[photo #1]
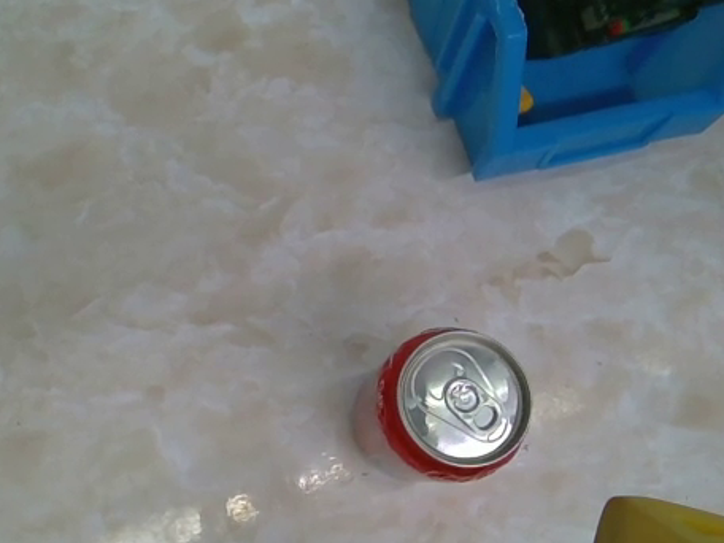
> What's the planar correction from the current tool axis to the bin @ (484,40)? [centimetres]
Right 10.6 centimetres, up 5.0 centimetres
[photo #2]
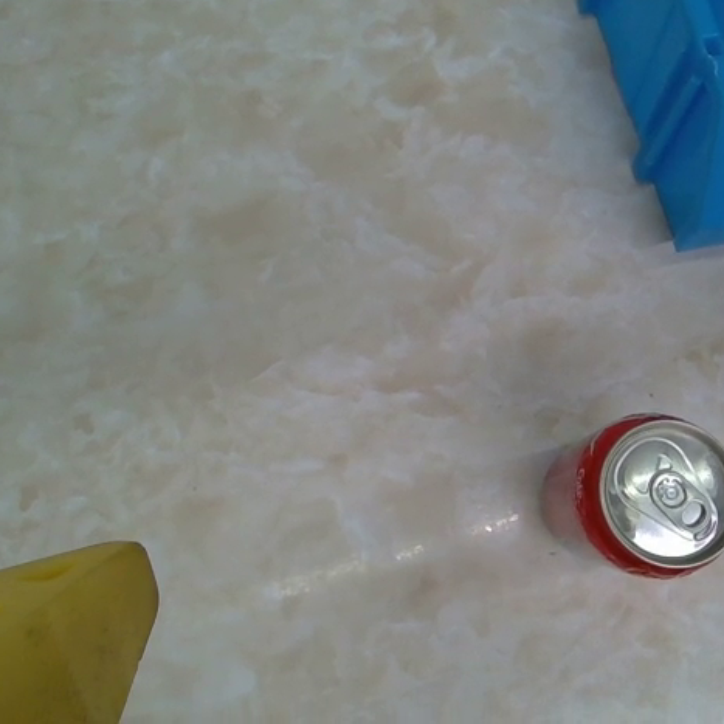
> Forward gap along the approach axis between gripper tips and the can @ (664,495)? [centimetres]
Approx. 11.3 centimetres
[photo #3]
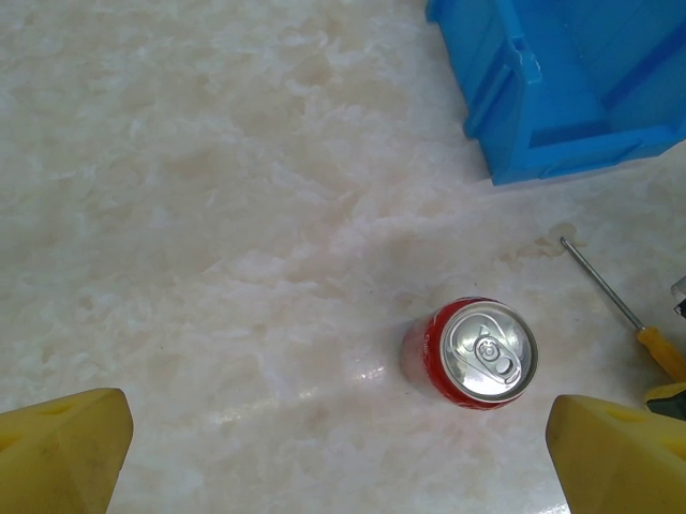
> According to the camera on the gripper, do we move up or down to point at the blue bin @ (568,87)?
Up
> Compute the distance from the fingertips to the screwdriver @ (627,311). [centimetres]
Approx. 35.2 centimetres
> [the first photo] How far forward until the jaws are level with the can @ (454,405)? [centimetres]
Approx. 13.6 centimetres
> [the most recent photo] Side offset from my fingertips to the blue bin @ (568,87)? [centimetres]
Right 22.4 centimetres
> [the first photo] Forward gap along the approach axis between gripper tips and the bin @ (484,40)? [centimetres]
Approx. 29.3 centimetres
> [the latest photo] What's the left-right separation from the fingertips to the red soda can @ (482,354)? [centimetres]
Right 7.8 centimetres
